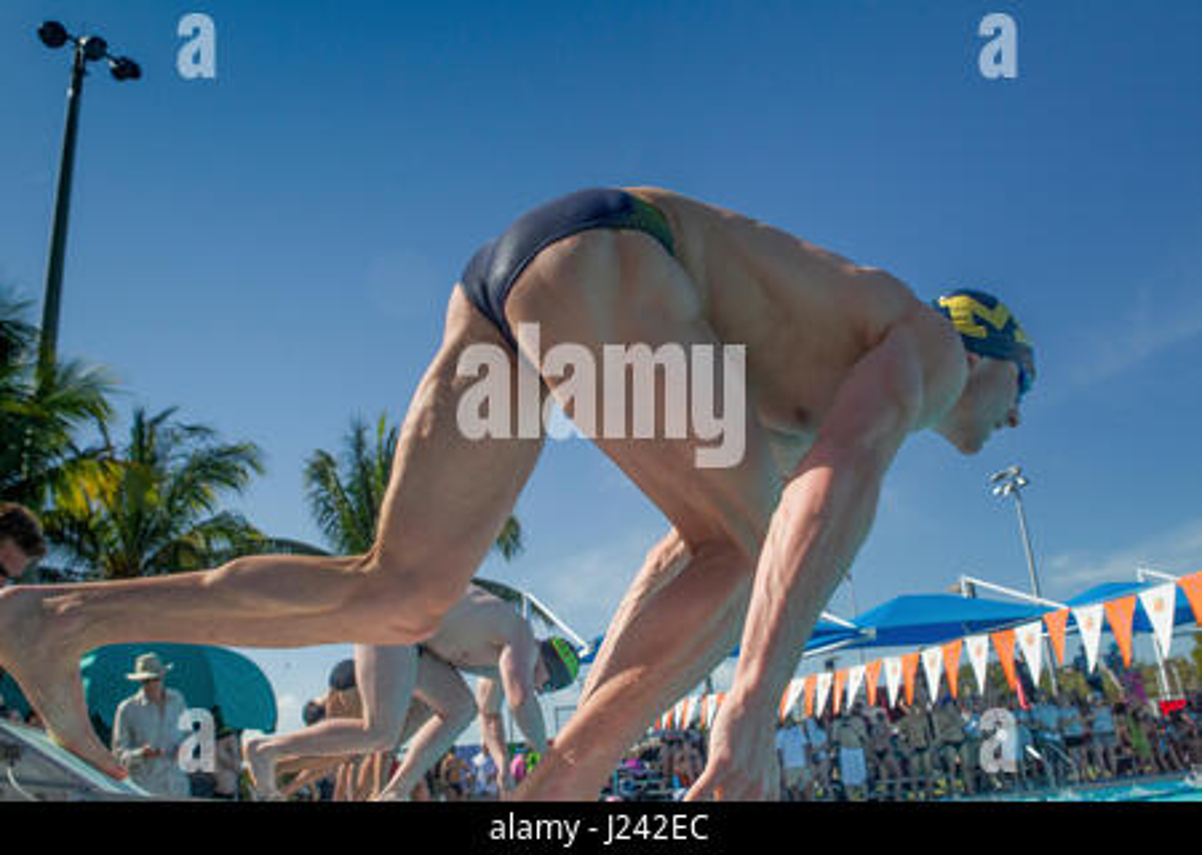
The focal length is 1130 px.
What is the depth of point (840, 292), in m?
1.872
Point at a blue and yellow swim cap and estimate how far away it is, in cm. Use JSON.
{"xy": [989, 329], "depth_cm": 212.6}
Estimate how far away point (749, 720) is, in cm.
160.5
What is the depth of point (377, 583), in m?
1.924
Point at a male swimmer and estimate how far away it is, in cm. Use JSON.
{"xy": [434, 696], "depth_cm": 393.6}
